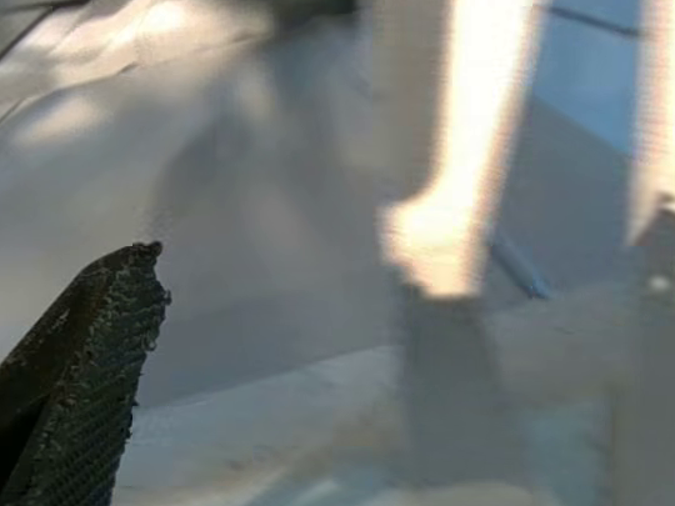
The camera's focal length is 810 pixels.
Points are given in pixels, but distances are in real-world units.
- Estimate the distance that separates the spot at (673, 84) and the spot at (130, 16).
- around 77.3 cm
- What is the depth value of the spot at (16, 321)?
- around 34.2 cm
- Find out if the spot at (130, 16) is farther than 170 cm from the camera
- nope
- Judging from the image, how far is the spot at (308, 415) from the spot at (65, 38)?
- around 73.9 cm
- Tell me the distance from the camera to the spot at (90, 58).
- around 83.4 cm
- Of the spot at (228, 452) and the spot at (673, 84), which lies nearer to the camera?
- the spot at (673, 84)
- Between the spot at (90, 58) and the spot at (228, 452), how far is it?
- around 73.7 cm
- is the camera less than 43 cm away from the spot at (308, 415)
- yep
